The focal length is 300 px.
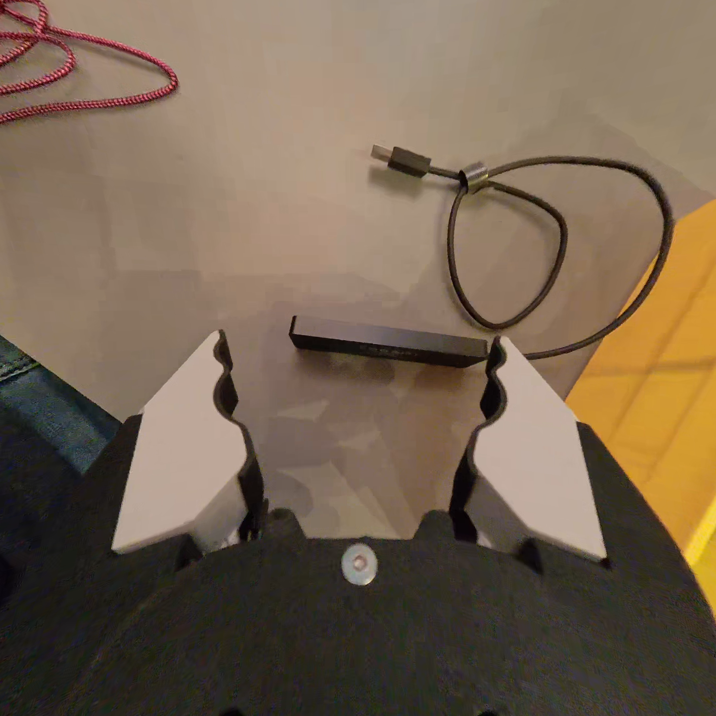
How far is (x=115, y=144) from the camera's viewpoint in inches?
7.41

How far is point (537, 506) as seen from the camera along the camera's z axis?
6.2cm

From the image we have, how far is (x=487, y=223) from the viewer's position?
200 mm

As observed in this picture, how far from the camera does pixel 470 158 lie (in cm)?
20.3

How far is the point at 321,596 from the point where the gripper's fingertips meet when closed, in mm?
118

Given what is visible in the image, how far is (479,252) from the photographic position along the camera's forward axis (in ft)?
0.651

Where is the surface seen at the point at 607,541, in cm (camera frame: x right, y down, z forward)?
(4.7, 3.5, 5.7)

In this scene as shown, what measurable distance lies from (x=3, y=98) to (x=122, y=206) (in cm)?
9.9

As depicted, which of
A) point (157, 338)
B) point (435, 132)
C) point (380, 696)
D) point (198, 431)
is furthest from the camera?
point (435, 132)

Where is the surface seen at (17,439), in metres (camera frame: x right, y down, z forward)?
(-0.206, 0.049, 0.182)

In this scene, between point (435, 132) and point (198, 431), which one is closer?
point (198, 431)

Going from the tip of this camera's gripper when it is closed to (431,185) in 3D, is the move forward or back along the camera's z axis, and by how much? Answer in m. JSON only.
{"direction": "forward", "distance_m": 0.047}

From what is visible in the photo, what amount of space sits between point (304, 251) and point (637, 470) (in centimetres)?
19.7

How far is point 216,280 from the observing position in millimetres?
187

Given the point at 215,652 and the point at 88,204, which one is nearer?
the point at 215,652

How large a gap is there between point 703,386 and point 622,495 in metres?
0.095

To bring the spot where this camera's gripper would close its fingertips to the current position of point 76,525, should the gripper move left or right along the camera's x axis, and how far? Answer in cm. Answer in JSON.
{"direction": "left", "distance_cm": 5.5}

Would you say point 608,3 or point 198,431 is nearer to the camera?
point 198,431

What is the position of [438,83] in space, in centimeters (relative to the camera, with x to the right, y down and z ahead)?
(5.5, -18.7, 20.5)

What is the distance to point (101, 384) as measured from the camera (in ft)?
0.583

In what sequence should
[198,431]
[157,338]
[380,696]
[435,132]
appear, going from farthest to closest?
1. [435,132]
2. [157,338]
3. [198,431]
4. [380,696]

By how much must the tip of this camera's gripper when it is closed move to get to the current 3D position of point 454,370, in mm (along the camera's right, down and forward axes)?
(61, 23, 39)

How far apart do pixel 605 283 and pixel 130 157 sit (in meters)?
0.318

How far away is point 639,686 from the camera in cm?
4.0

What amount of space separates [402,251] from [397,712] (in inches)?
7.73

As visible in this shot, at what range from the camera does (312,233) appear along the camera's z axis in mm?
193

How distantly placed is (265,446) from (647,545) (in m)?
0.168
